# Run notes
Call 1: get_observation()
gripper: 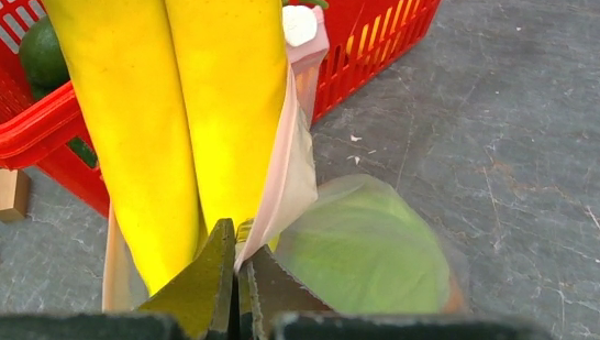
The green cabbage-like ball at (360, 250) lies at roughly 37 centimeters from the camera.
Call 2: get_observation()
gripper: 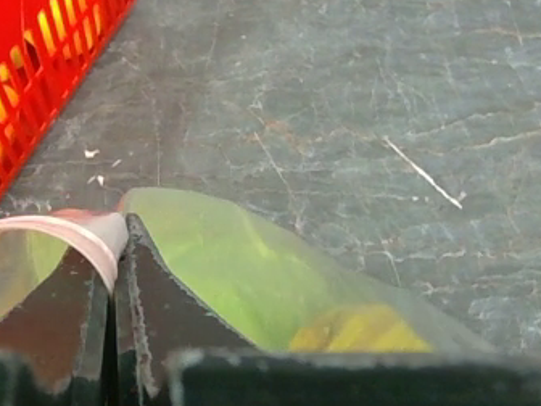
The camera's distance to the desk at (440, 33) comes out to 55 centimeters.
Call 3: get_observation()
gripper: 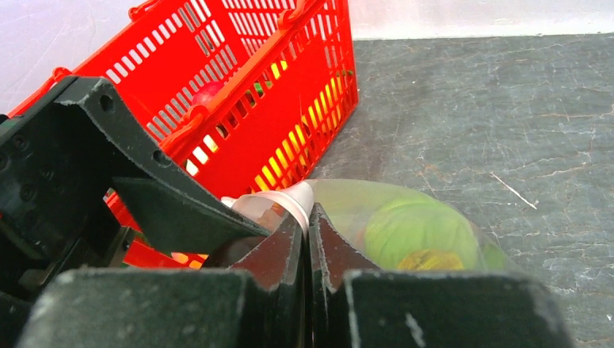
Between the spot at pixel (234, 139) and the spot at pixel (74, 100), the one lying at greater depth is the spot at pixel (234, 139).
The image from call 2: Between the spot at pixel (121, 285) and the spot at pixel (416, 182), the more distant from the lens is the spot at pixel (416, 182).
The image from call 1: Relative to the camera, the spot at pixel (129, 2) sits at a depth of 12 centimeters.
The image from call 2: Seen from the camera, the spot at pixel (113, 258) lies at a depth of 11 centimeters.
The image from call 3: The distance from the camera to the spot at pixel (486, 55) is 57 centimeters.
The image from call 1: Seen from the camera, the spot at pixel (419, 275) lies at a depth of 38 centimeters.
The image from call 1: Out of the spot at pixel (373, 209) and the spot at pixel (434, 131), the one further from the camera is the spot at pixel (434, 131).
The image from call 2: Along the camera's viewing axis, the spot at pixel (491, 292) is 45 centimeters out.
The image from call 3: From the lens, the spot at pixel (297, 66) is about 40 centimeters away.
